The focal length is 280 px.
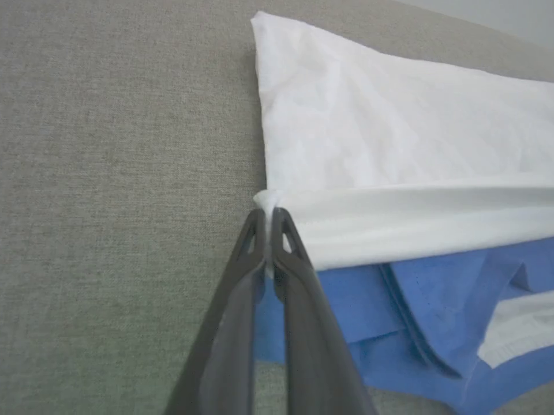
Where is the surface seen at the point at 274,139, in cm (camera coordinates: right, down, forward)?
(-0.2, -4.0, 16.5)

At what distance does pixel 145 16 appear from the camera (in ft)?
0.652

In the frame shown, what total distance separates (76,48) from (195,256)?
0.526 ft

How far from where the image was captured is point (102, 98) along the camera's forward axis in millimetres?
158

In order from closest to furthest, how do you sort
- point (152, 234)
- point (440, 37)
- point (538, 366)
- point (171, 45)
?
1. point (152, 234)
2. point (538, 366)
3. point (171, 45)
4. point (440, 37)

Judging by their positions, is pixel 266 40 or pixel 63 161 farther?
pixel 266 40

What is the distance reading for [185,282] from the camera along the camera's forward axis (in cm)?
13.1

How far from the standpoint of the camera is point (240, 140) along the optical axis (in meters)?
0.171

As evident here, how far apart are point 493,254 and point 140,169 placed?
0.214 metres

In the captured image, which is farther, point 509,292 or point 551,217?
point 551,217

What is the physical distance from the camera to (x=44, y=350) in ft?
0.344

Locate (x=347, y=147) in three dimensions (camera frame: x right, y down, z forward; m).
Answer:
(0.043, -0.037, 0.177)

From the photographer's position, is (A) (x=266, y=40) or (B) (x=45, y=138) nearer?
(B) (x=45, y=138)

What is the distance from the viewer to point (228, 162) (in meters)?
0.162

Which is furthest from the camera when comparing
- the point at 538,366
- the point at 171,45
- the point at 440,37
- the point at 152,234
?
the point at 440,37

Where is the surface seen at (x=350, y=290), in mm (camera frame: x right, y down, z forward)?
(36, 41, 144)

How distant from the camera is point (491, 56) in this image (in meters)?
0.322

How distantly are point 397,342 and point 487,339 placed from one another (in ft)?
0.189

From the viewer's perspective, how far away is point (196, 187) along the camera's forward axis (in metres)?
0.151

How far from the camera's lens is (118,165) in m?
0.144

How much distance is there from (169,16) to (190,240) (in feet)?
0.594

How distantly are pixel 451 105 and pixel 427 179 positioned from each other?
0.089 metres

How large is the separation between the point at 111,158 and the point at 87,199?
0.083ft
